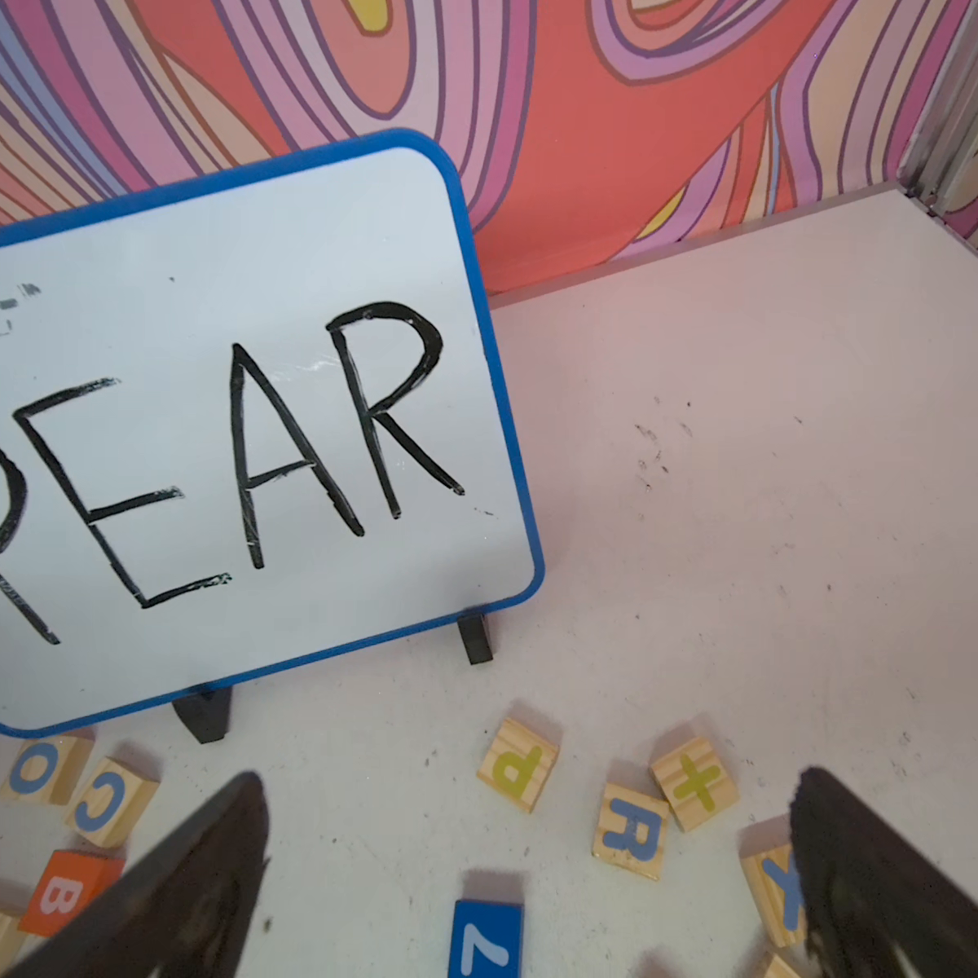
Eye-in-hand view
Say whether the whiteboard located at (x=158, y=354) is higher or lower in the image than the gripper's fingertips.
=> higher
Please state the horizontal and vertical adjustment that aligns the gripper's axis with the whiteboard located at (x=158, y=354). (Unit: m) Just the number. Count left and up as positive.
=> 0.151, 0.035
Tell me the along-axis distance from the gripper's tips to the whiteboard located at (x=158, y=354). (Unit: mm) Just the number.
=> 152
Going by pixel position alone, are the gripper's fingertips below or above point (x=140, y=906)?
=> above
